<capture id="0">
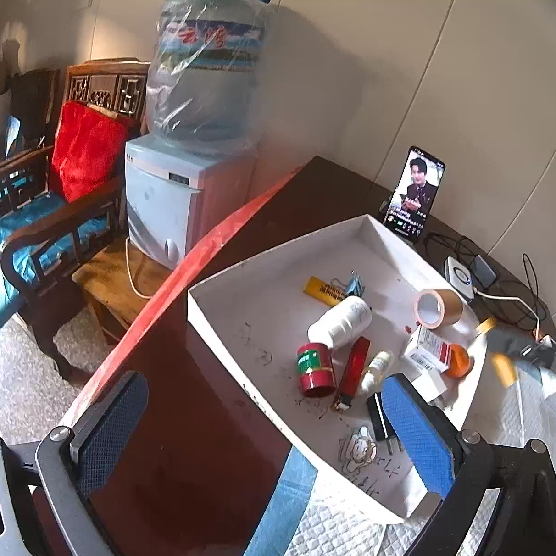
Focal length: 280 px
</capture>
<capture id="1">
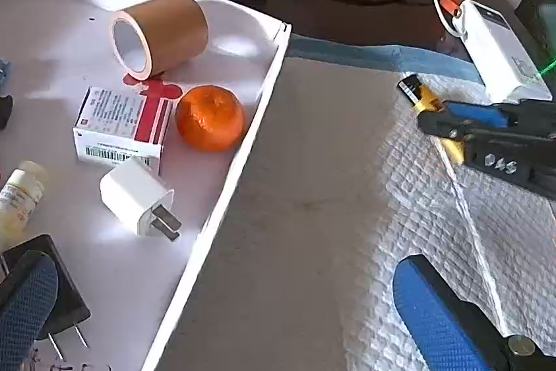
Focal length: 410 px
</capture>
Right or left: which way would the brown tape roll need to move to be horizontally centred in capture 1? Right.
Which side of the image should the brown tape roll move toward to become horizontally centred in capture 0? Left.
